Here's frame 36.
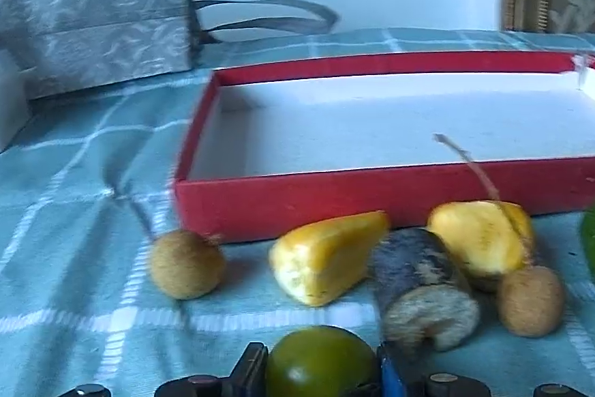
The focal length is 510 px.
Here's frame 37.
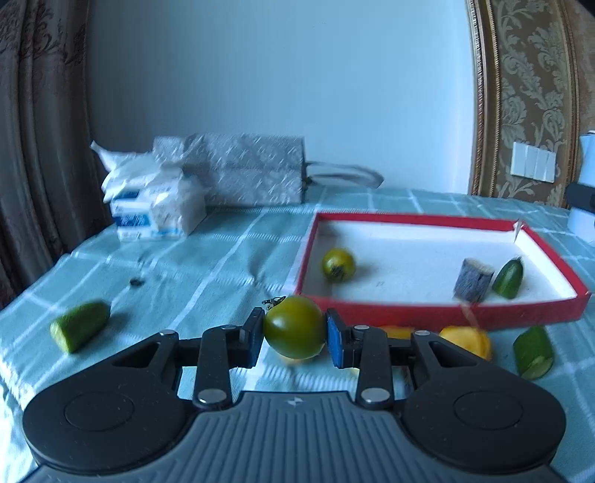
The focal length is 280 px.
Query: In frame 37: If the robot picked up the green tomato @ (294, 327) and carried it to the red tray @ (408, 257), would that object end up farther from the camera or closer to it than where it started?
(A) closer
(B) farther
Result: (B)
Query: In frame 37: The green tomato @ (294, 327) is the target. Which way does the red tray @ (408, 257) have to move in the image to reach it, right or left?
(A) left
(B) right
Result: (A)
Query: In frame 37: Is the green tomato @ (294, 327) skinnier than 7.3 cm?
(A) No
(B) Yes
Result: (B)
